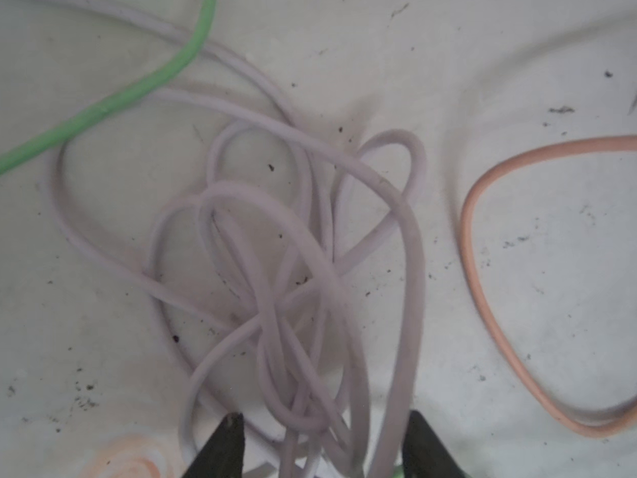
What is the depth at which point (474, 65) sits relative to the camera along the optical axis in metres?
0.12

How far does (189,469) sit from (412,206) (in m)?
0.09

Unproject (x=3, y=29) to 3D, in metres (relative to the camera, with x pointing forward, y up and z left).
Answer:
(0.103, 0.058, 0.093)

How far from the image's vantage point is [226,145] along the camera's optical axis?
11.1 centimetres

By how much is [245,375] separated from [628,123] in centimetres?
16.3

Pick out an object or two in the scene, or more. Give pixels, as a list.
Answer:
- green cable (6, 156)
- peach cable (532, 157)

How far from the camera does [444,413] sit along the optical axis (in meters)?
0.12

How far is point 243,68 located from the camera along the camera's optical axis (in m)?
0.11

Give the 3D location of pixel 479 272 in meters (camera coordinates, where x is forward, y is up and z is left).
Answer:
(0.122, -0.011, -0.058)

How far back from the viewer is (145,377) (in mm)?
112

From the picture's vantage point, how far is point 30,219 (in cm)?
10.6

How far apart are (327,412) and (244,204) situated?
0.06 m

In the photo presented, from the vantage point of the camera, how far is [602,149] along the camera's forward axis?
0.12 meters

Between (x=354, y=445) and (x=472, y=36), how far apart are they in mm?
125

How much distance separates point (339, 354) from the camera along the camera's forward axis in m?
0.12
